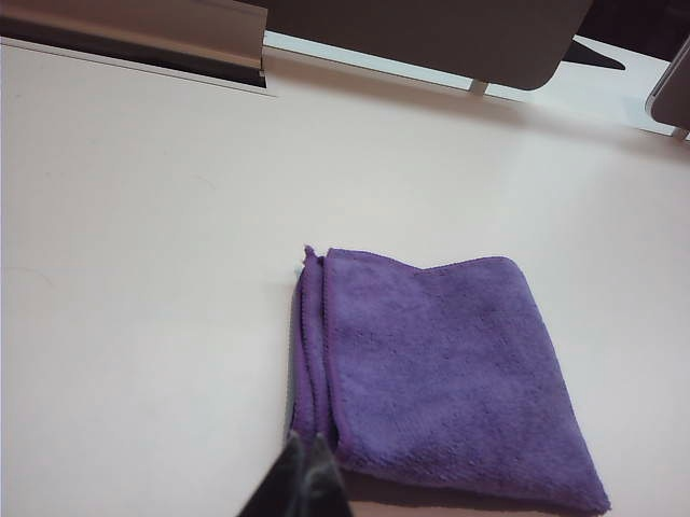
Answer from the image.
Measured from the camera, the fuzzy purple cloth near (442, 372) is 24.6 centimetres away.
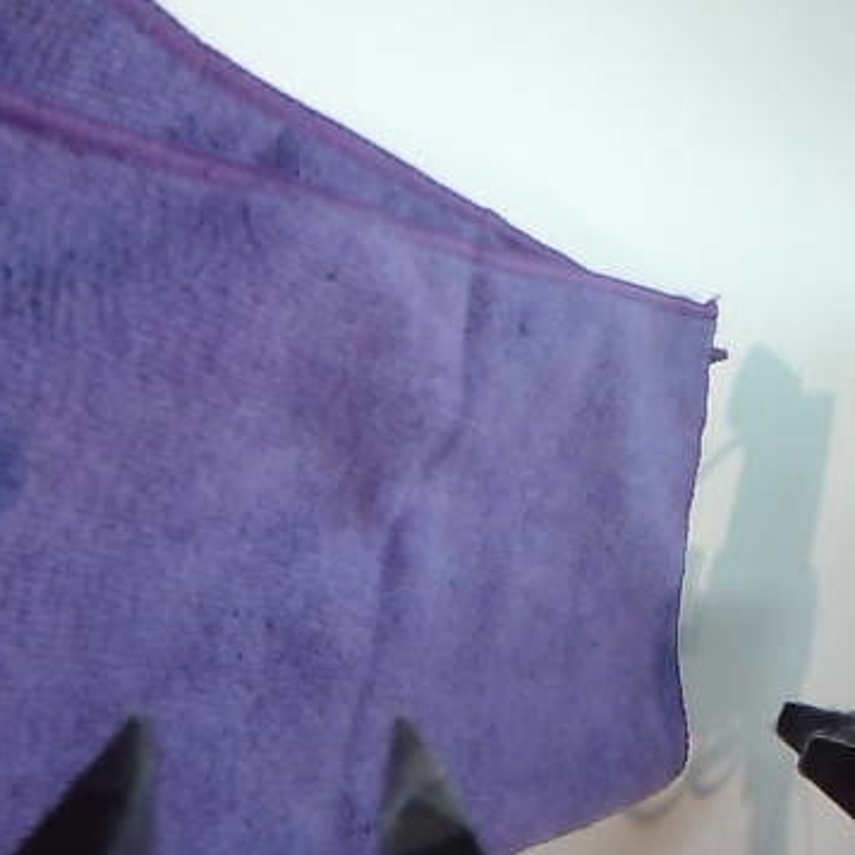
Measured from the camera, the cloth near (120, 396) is 14.9 centimetres away.
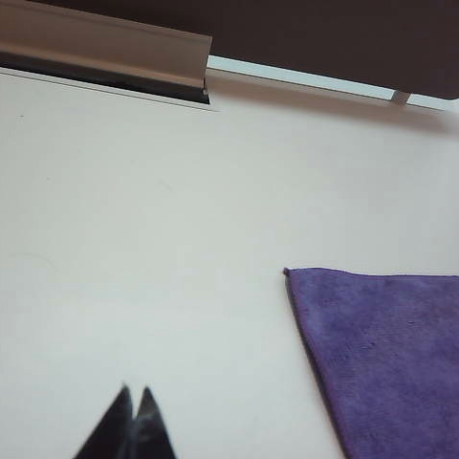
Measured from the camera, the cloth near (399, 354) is 24.6 centimetres away.
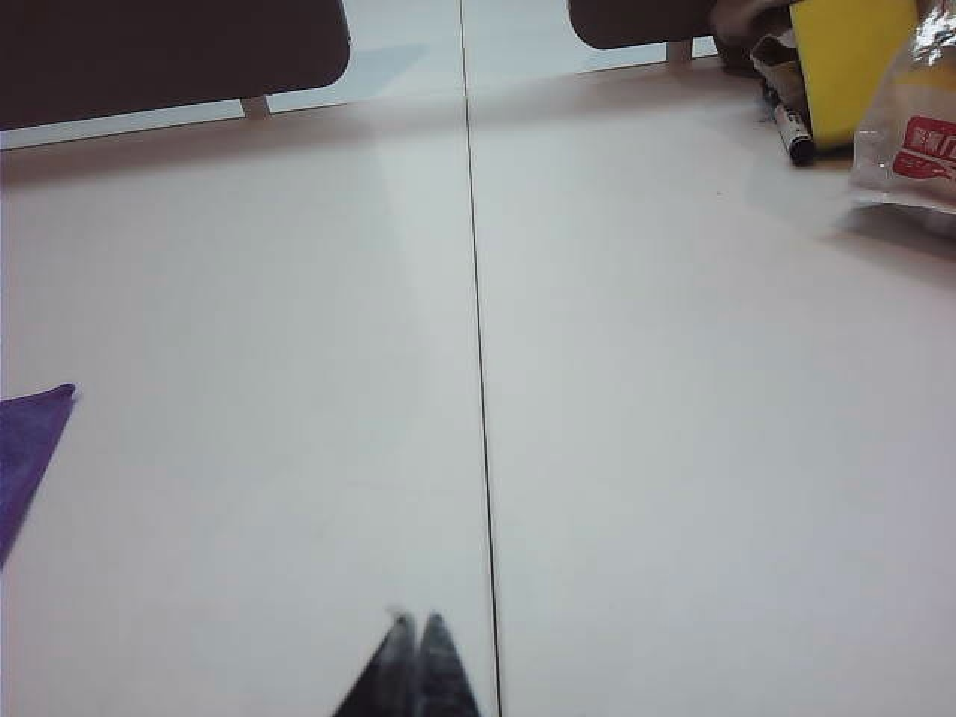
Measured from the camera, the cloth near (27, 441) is 30.9 centimetres away.
